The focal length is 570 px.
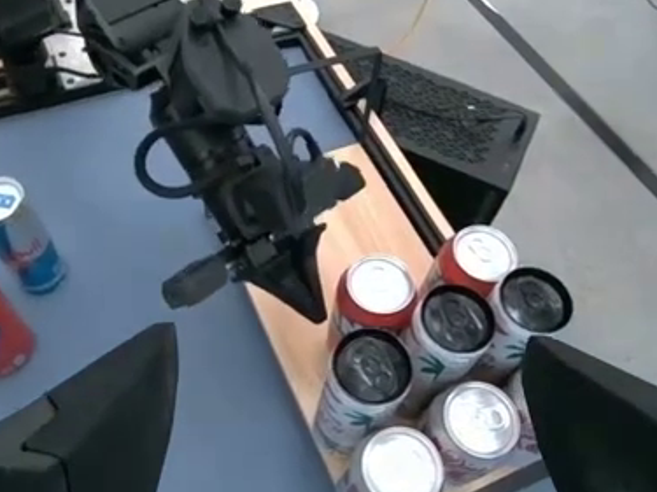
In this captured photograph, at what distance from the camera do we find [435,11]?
257.7cm

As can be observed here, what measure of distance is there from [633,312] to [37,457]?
6.279 ft

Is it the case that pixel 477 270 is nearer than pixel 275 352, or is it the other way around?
pixel 477 270

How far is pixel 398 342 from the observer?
403 millimetres

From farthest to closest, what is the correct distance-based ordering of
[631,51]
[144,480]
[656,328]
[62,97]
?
[631,51] > [656,328] > [62,97] > [144,480]

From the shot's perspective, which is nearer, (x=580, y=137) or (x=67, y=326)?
(x=67, y=326)

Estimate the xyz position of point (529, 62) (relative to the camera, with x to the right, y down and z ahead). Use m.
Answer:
(0.832, -0.761, 2.424)

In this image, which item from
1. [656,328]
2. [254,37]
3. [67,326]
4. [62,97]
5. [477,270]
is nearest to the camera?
[254,37]

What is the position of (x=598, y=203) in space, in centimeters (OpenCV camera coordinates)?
(91.2, -14.1, 197.5)

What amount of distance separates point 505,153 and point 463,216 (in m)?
0.150

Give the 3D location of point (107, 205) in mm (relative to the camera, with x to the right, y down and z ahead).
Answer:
(-274, -50, 696)

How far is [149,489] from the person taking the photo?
8.8 cm

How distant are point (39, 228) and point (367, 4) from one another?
90.82 inches

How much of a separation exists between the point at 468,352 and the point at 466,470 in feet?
0.284

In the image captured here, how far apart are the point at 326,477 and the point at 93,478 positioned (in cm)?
50.9

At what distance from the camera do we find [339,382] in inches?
15.40

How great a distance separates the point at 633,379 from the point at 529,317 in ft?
1.169

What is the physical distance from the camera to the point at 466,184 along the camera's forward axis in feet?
3.739

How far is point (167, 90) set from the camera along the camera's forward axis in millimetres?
412

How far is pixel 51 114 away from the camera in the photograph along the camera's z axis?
77.5cm

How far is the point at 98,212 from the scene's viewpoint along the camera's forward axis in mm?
689

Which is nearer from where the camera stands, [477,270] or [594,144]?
[477,270]

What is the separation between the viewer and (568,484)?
92 millimetres
